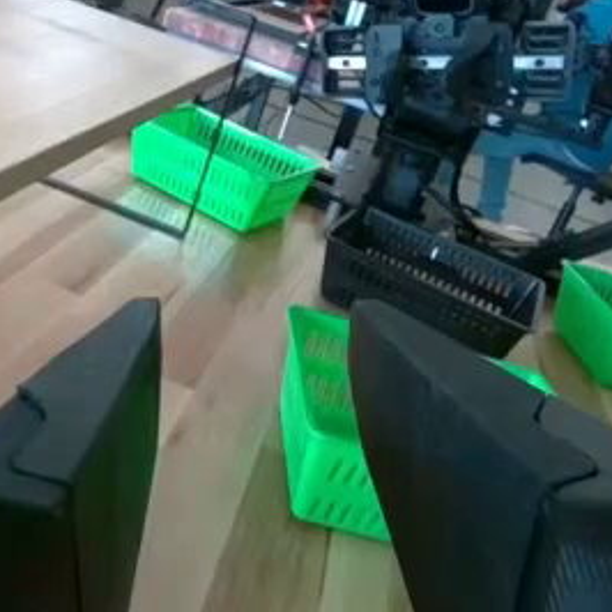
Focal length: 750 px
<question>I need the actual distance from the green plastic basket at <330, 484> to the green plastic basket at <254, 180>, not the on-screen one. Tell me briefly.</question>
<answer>I get 0.333 m.</answer>
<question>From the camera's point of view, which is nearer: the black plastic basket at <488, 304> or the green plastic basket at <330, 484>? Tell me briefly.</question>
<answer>The green plastic basket, I think.</answer>
